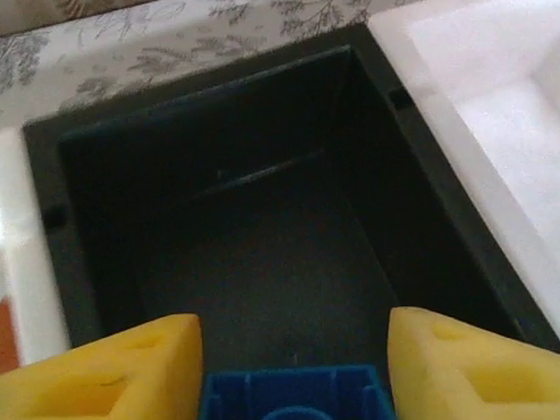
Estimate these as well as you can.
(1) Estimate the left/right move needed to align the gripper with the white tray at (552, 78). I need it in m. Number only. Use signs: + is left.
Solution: -0.131
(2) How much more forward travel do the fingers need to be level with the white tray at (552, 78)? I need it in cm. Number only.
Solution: 17.7
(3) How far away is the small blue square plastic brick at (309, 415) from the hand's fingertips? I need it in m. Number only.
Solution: 0.014
